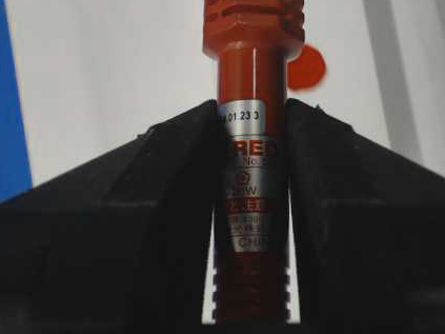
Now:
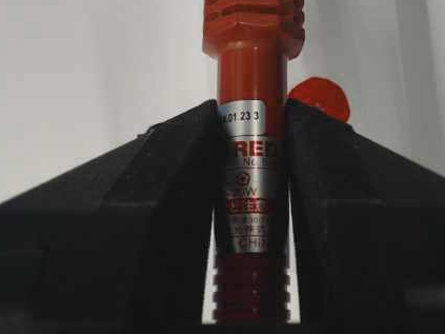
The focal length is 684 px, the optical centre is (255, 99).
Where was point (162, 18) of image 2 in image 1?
[171, 8]
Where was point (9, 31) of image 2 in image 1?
[46, 25]
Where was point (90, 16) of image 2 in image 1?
[112, 10]
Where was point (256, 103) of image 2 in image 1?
moved
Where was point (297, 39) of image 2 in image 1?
on the gripper
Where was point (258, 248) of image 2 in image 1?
moved
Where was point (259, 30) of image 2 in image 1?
moved
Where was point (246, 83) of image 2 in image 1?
moved
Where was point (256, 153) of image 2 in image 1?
moved
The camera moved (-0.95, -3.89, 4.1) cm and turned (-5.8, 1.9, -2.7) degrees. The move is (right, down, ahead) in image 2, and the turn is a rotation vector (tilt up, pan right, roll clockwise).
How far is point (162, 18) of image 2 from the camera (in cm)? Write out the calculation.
In image 1: (171, 8)
Lens distortion: small
Without the rotation = (171, 8) rotated by (5.8, -1.9, 2.7) degrees = (152, -69)
Shift in y = -69 - 18 = -87 px
Pixels from centre = -69 - 99 = -168 px
Depth = (focal length * move down - pixels from centre * move ahead) / shift = (684 * (-3.89) - (-168) * 4.1) / (-87) = (-2660.76 - (-688.8)) / (-87) = -1971.96 / (-87) = 22.7 cm
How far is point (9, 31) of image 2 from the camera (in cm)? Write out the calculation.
In image 1: (46, 25)
Lens distortion: small
Without the rotation = (46, 25) rotated by (5.8, -1.9, 2.7) degrees = (23, -58)
Shift in y = -58 - 31 = -89 px
Pixels from centre = -58 - 99 = -157 px
Depth = (focal length * move down - pixels from centre * move ahead) / shift = (684 * (-3.89) - (-157) * 4.1) / (-89) = (-2660.76 - (-643.7)) / (-89) = -2017.06 / (-89) = 22.7 cm
